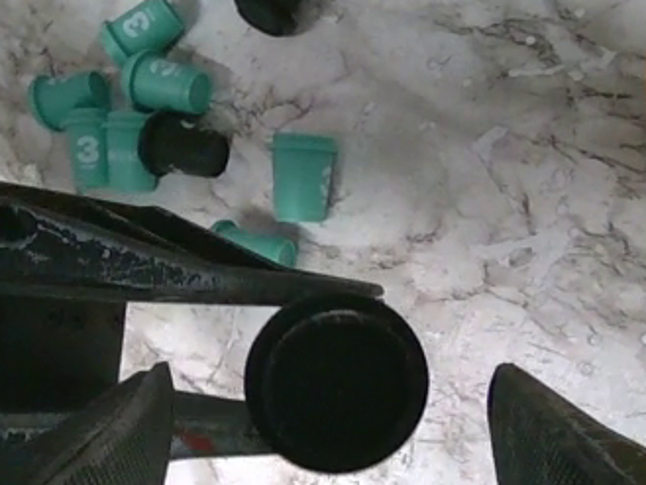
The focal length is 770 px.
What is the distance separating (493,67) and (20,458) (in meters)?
0.311

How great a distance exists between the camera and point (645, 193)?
31.9 cm

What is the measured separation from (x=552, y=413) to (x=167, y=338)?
1.118 ft

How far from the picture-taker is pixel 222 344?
0.411 meters

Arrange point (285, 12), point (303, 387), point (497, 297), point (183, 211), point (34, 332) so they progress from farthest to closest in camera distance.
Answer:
1. point (183, 211)
2. point (285, 12)
3. point (497, 297)
4. point (34, 332)
5. point (303, 387)

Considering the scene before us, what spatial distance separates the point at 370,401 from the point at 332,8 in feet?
1.017

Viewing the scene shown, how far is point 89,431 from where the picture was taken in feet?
0.355

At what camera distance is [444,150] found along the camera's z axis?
368 millimetres

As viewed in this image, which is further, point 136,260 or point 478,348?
point 478,348

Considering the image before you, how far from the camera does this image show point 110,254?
16.1 cm

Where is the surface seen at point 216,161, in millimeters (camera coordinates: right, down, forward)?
(-57, -43, 421)

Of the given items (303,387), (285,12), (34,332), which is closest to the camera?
(303,387)

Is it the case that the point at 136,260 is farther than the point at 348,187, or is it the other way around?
the point at 348,187

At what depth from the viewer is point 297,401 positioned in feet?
0.478

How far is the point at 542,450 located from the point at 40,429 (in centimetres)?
10.6

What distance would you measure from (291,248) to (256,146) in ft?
0.225

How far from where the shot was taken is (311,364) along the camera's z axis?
146 mm

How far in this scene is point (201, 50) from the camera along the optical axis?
18.06 inches

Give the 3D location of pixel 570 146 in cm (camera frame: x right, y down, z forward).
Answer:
(10.8, -4.2, 33.8)

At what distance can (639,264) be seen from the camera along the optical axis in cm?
31.4

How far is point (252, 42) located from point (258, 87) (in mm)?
28

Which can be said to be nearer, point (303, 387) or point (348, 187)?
point (303, 387)

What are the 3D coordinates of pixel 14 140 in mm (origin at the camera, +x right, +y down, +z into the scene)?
(-208, -68, 530)
